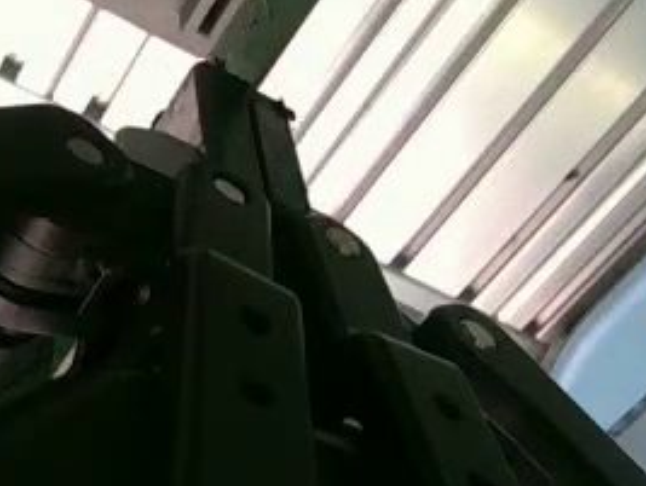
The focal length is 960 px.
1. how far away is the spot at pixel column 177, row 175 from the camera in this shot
~0.128 metres.
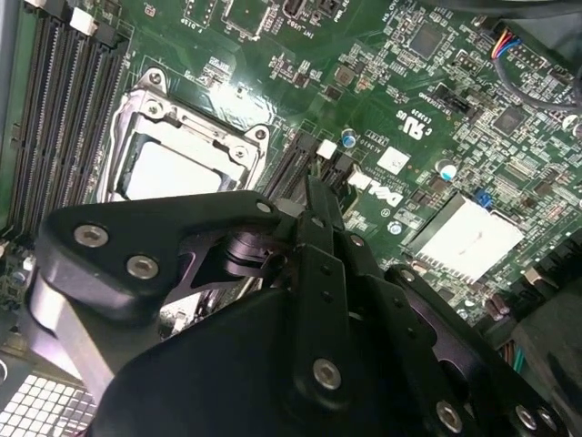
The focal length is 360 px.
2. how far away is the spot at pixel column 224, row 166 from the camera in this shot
~0.186 metres.
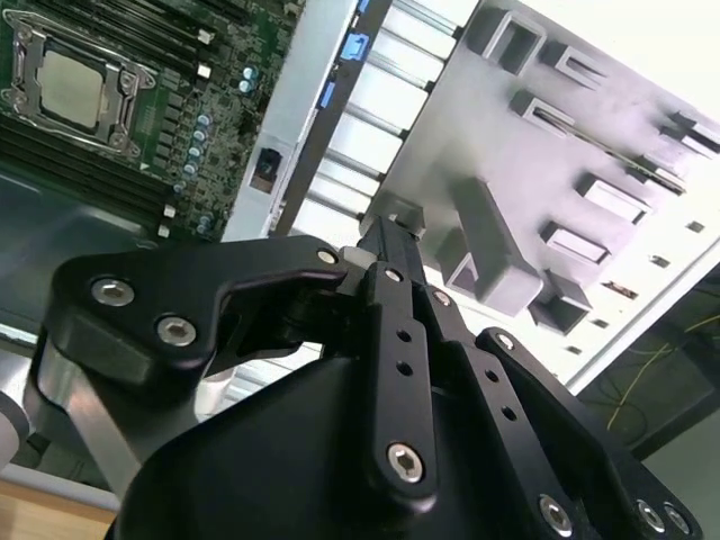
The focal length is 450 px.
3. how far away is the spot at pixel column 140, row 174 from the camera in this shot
~0.353 metres.
